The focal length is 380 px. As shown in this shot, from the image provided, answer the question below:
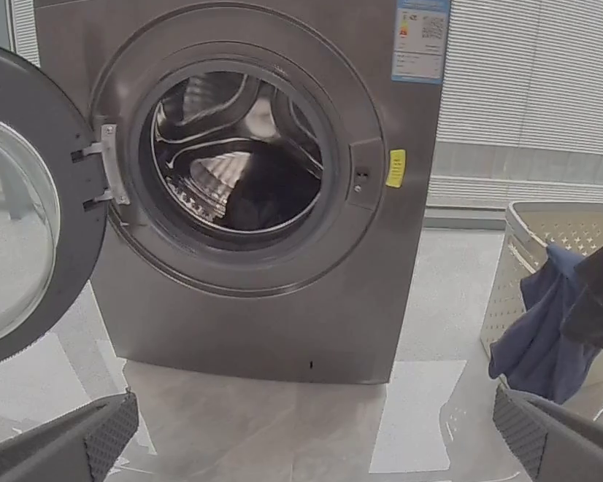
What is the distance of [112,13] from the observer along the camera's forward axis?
42.2cm

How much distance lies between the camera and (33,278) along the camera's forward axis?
46.0cm

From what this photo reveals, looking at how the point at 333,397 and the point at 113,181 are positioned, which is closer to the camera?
the point at 113,181

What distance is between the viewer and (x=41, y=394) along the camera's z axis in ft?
2.265

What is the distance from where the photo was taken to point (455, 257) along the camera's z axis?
1188 millimetres

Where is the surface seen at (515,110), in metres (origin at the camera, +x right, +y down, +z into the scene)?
(0.769, -0.458, 1.193)

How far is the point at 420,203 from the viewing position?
1.754 feet

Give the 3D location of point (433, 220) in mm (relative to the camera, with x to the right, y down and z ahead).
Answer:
(481, -70, 1334)

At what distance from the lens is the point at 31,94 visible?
39.6 centimetres

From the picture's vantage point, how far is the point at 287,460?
24.51 inches

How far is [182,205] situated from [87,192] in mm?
167

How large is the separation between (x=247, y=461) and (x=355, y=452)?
0.628 ft

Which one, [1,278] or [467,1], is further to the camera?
[467,1]

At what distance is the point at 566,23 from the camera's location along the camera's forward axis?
3.320ft

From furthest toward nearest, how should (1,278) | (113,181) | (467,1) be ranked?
(467,1) > (113,181) > (1,278)

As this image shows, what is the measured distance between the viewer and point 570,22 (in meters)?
1.009

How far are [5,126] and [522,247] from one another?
33.21 inches

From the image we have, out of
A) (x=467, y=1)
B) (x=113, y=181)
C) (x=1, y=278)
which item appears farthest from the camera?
(x=467, y=1)

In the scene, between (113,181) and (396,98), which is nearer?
(396,98)

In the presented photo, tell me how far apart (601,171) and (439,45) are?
1386 millimetres

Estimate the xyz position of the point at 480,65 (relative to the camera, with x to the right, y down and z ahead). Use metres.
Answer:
(0.607, -0.587, 1.121)

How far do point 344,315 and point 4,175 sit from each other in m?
0.552

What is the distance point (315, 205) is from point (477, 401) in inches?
21.30
